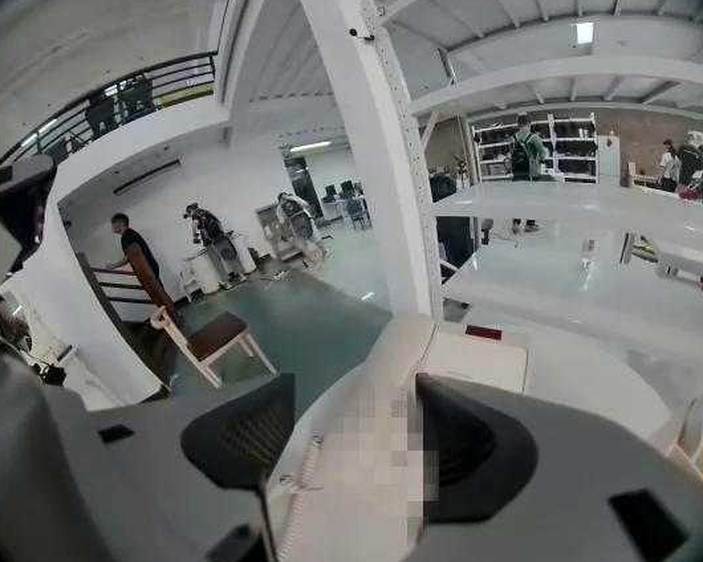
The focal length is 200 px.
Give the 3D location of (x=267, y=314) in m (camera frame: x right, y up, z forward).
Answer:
(-0.871, -0.353, 1.965)

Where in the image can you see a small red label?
[486, 332]

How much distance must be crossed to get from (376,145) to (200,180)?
393.0 cm

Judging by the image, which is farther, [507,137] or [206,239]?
[507,137]

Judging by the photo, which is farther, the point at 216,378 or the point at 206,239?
the point at 206,239

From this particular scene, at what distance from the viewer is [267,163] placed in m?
3.658

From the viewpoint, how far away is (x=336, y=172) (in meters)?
5.427

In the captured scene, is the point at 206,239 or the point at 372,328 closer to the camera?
the point at 372,328

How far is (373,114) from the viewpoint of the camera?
25.14 inches

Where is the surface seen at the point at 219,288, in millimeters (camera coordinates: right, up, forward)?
(-2477, -143, 3353)

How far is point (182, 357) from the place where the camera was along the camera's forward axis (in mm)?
1733

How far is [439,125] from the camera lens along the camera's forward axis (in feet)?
14.210

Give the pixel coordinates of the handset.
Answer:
(378, 371)

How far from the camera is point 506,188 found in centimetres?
76.2

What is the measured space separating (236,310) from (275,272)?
3.607 feet

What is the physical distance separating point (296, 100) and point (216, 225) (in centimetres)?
247.1

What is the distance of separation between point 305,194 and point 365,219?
1.895 m

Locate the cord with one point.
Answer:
(291,520)

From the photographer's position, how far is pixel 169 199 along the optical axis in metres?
2.711

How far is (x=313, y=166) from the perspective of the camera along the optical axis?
195.17 inches
